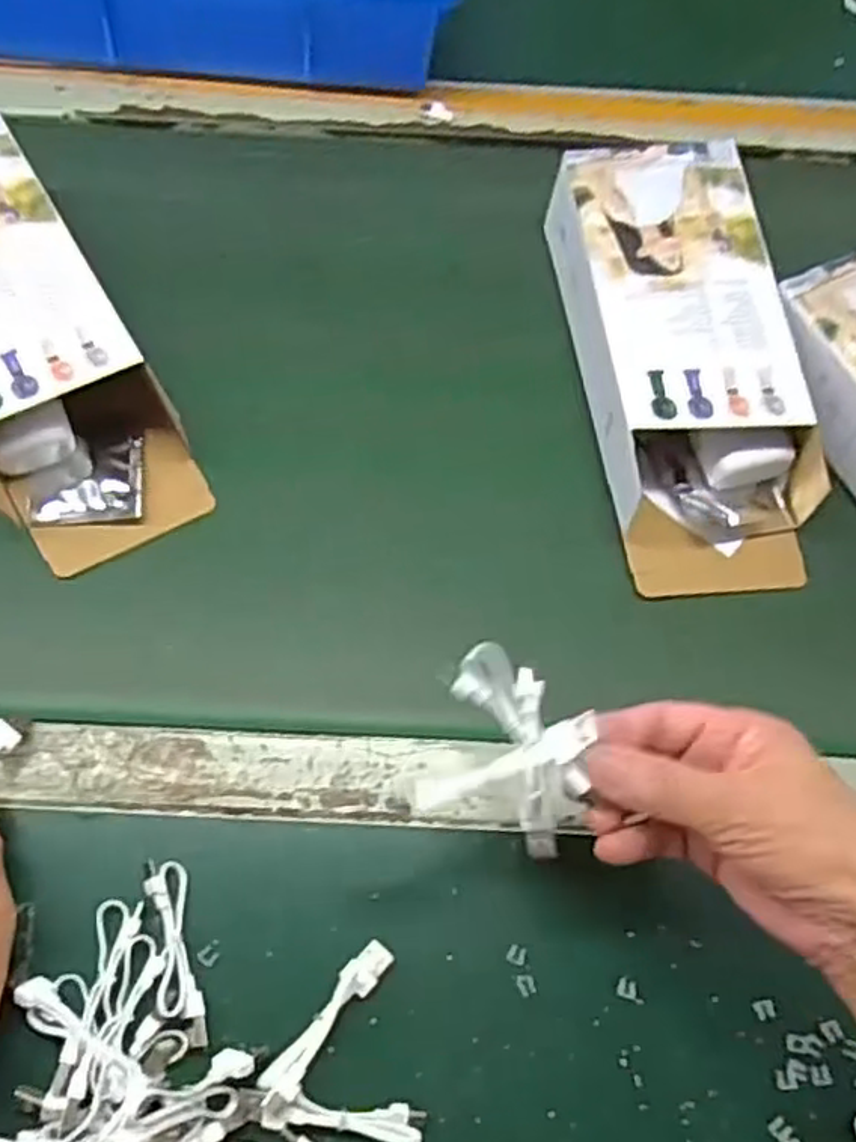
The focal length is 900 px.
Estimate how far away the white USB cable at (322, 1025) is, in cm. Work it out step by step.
Edge pixels: (385, 946), (272, 1091)
True size ≈ 7.8 cm
Size in pixels = √((385 - 272)² + (1091 - 946)²) = 184 px
Distance from the camera = focal length · true size / size in pixels = 900 · 7.8 / 184 = 38.2 cm
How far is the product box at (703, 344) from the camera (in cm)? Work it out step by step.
Edge pixels: (633, 147), (747, 592)
True size ≈ 24.9 cm
Size in pixels = √((747 - 633)² + (592 - 147)²) = 459 px
Distance from the camera = focal length · true size / size in pixels = 900 · 24.9 / 459 = 48.8 cm
